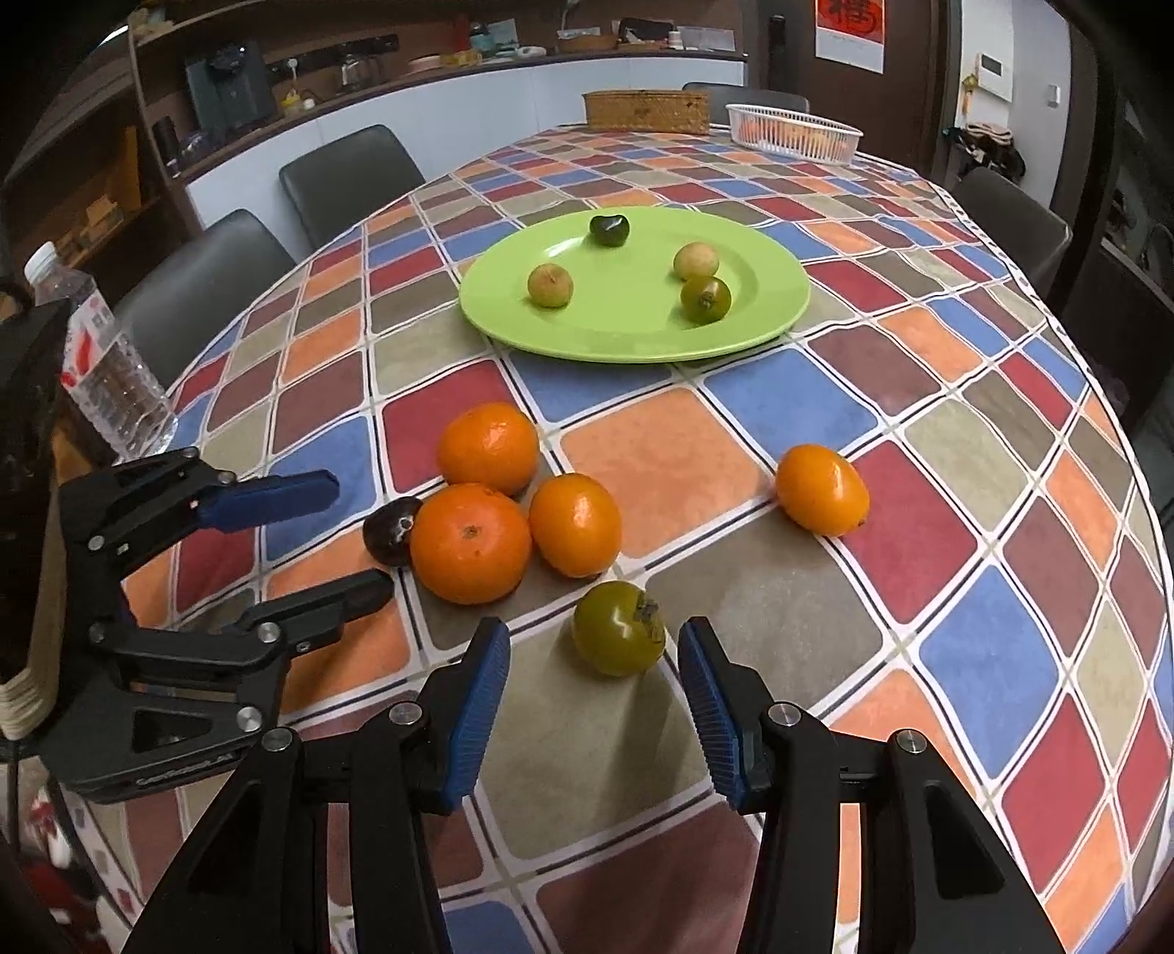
**Question:** If someone looked at this image through the back of the sheet, on which side of the lone orange at (822, 491) would they see the green persimmon at (618, 636), left or right?
**Answer:** Right

**Question:** Someone behind the camera is looking at the green persimmon at (618, 636). Which way should they turn their head to see the lone orange at (822, 491), left or right?
**Answer:** Right

